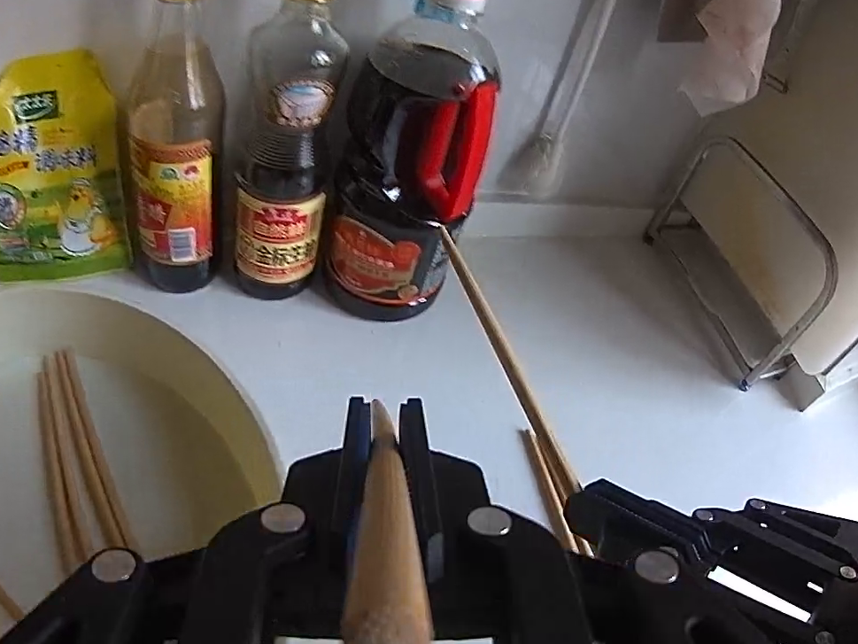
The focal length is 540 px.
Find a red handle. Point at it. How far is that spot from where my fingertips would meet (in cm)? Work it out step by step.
Where the fingertips would meet: pixel (383, 418), depth: about 13.1 cm
Red handle: pixel (452, 193), depth: about 34.5 cm
Ahead = object depth - fingertip depth = 34.5 - 13.1 = 21.4 cm
Right of the fingertips: about 4.4 cm
Down from the fingertips: about -8.8 cm
Total distance = sqrt(ahead^2 + right^2 + down^2) = sqrt(21.4^2 + 4.4^2 + (-8.8)^2) = 23.6 cm
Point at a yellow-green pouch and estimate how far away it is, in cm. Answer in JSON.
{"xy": [42, 137], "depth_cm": 33.3}
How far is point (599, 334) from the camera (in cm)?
46.5
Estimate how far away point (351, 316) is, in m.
0.424
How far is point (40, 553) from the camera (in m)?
0.226
